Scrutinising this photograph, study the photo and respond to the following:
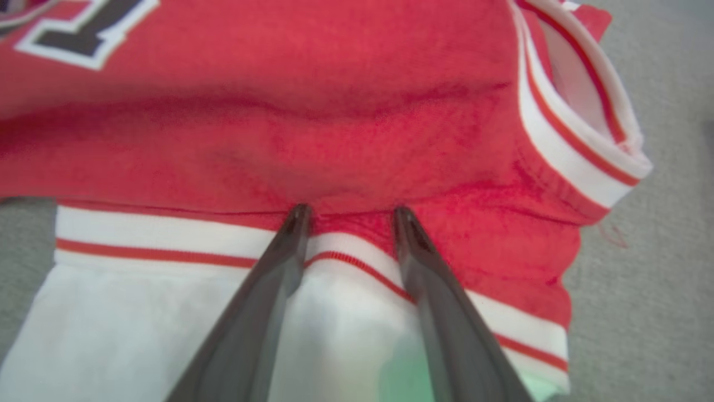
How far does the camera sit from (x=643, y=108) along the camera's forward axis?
12.8cm

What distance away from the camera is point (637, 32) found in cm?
14.8
